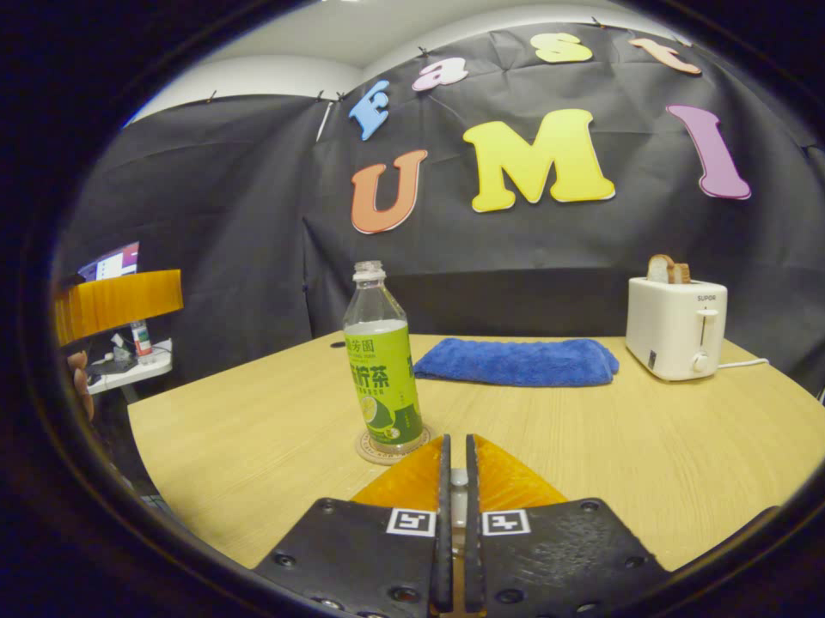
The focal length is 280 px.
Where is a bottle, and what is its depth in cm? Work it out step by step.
Location: (374, 324)
Edges: (349, 363), (410, 352)
Size in the image = sqrt((410 - 349)^2 + (363 - 352)^2) = 62 px
Real size ≈ 5.5 cm
Depth = focal length * real size / size in the image = 280 * 5.5 / 62 = 24.8 cm
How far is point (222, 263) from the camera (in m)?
0.799
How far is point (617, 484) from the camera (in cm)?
19.0
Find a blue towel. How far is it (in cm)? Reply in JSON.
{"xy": [565, 363], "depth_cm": 48.4}
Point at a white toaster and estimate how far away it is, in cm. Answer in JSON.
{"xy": [675, 310], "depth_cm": 33.6}
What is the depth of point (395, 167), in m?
0.773
